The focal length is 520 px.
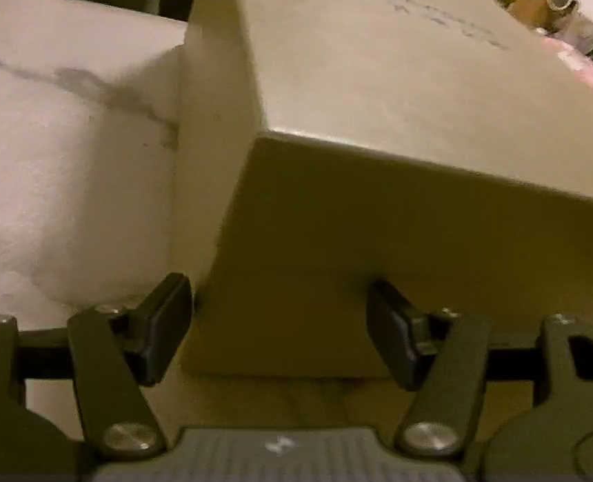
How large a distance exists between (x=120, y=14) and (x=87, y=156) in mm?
199

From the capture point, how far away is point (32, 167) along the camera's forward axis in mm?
239

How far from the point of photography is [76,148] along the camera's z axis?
26.1cm

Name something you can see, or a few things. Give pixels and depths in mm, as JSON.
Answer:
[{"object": "big lidded cardboard box", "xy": [415, 99], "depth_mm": 152}]

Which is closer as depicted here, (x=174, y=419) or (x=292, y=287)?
(x=292, y=287)

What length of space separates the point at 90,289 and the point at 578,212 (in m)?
0.19

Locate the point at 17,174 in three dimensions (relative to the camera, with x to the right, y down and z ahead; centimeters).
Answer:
(-14.1, -3.0, 23.2)

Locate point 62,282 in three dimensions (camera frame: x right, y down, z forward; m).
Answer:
(-0.098, 0.020, 0.203)

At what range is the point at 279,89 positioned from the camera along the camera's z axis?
0.13 m

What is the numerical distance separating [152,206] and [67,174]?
48 mm

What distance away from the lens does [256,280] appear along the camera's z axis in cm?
14.8

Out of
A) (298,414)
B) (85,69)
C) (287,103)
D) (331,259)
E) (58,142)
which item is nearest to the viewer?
(287,103)

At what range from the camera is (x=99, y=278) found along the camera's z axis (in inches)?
8.35

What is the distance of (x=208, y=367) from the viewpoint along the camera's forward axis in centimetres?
18.4

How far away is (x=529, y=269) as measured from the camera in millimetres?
172

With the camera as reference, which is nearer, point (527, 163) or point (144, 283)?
point (527, 163)

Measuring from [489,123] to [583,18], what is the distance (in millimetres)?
3190

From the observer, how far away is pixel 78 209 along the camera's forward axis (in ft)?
0.77
